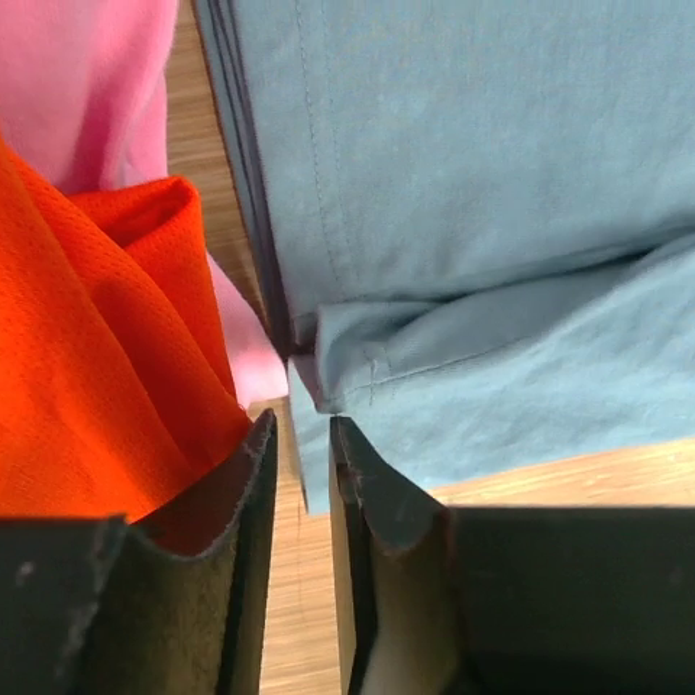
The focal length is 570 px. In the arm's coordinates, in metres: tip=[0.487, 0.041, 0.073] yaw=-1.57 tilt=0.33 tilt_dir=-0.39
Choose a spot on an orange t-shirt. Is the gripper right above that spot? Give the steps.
Orange t-shirt: at (42, 369)
Spot straight below the gripper: (286, 320)
Offset right in the image ~ -0.044 m
Offset up in the image ~ 0.048 m, after correcting for the viewing angle (in raw pixels, the point is below the landing spot)
Image right, in the arm's axes = (cos(yaw), sin(yaw)) = (cos(-1.57), sin(-1.57)) = (0.001, -1.000)
Image up, in the arm's axes = (-sin(yaw), cos(yaw)) = (1.000, 0.001)
Move = offset right * image right + offset up * image up = -0.044 * (0.001, -1.000) + 0.048 * (1.000, 0.001) = (0.048, 0.044) m
Goal = tip + move = (0.487, 0.041) + (0.048, 0.044) = (0.535, 0.085) m
Length of the move = sqrt(0.048**2 + 0.044**2) = 0.065 m
Lined up (within 0.02 m)? 0.065 >= 0.02, so no
